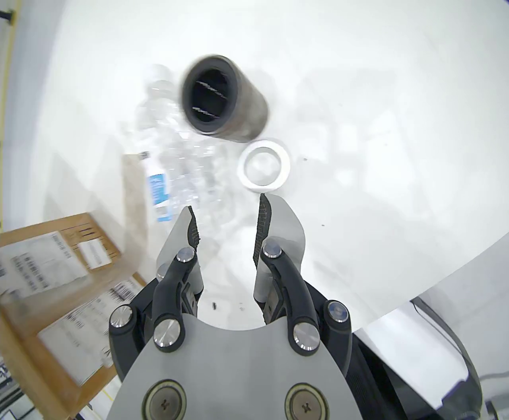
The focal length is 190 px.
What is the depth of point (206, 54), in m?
0.194
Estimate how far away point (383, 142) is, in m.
0.154
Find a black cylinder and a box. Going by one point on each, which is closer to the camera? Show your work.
Black cylinder: at (211, 89), depth ≈ 14.1 cm
Box: at (78, 296), depth ≈ 24.1 cm
Compare the depths: 14.1 < 24.1
Answer: black cylinder
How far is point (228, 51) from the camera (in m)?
0.186
